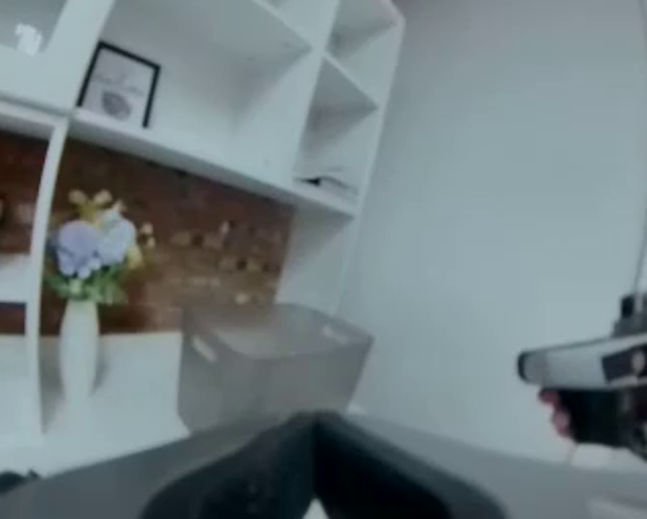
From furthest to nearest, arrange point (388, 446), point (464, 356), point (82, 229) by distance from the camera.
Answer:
point (464, 356), point (82, 229), point (388, 446)

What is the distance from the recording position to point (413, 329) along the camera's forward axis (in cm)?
106.1

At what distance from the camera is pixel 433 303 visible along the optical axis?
1029 mm

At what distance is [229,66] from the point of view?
2.287 ft

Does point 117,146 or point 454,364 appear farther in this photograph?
point 454,364

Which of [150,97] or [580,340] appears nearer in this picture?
[150,97]

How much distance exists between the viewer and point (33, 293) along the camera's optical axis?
0.33 meters

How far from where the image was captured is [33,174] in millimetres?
487

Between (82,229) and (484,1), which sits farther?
(484,1)

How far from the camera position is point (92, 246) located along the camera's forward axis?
1.344ft

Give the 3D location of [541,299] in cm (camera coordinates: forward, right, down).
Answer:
(83.0, 66.9, 12.0)

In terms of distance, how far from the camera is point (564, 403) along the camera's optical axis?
0.622 feet

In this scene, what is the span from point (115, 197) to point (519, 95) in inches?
50.49

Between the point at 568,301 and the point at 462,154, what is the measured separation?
600mm

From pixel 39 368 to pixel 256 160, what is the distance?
679 mm

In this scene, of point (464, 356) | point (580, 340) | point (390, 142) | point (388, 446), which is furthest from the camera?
point (390, 142)

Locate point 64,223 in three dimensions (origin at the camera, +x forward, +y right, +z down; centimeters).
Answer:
(55.9, -57.7, -8.2)

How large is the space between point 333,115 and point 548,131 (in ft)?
2.33

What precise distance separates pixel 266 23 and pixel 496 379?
1.14m

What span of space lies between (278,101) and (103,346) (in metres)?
0.71

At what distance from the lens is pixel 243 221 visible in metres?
0.93

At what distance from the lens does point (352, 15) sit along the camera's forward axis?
81.1 cm

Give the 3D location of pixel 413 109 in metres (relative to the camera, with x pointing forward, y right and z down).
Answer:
(1.145, 0.363, -0.603)
